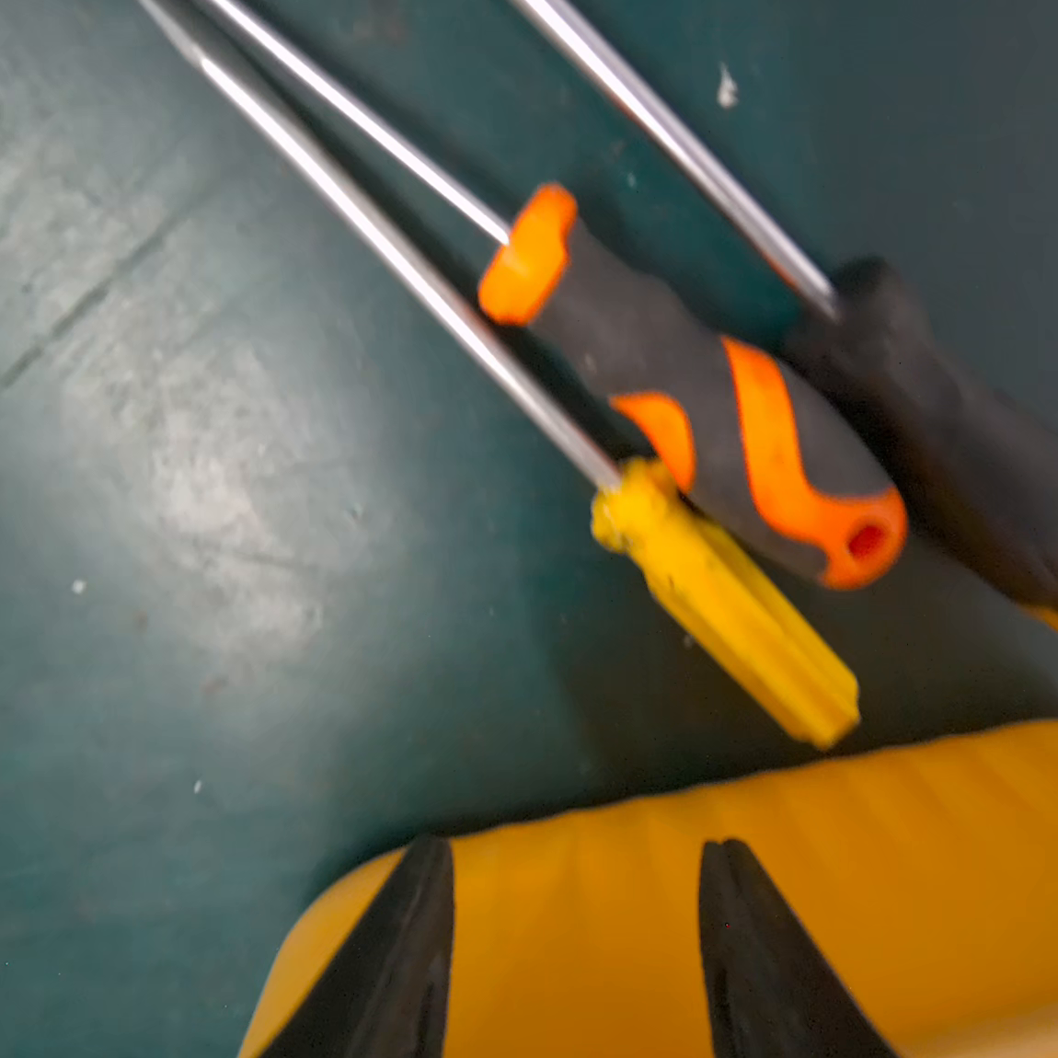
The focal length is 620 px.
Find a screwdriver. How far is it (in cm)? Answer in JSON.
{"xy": [1007, 490], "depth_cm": 11.1}
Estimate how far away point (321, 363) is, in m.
0.111
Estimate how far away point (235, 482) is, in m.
0.116
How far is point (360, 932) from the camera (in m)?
0.073
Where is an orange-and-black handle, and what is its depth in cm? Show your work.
Pixel: (768, 460)
Edges: (509, 236), (891, 563)
Size in the image = √((891 − 509)² + (563 − 236)²) = 503 px
Real size ≈ 8.1 cm
Depth = focal length × real size / size in the image = 620 × 8.1 / 503 = 10.0 cm
